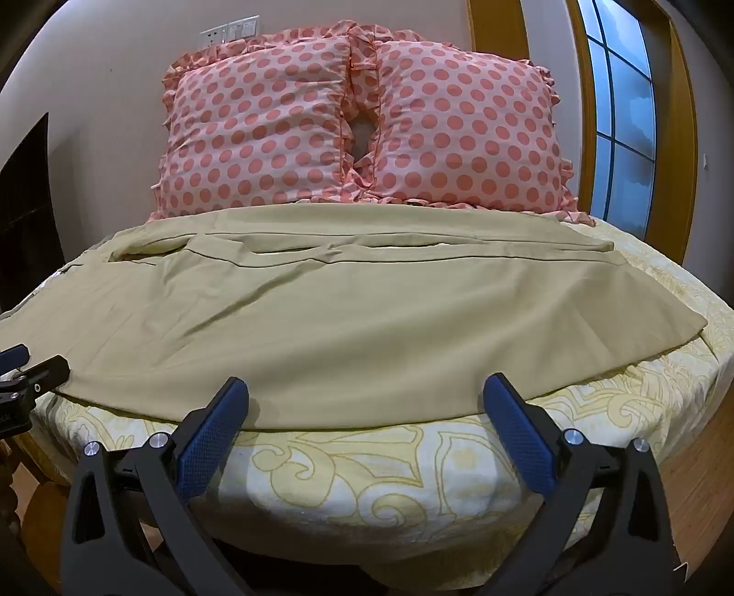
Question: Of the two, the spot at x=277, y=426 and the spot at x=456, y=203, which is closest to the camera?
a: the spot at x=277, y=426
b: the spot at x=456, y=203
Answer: a

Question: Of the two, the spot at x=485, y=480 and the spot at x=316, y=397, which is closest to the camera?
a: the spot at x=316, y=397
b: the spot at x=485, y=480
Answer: b

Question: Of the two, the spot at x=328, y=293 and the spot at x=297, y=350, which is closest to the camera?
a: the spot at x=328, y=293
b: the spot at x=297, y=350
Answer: b

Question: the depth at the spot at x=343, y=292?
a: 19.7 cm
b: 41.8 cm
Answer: a

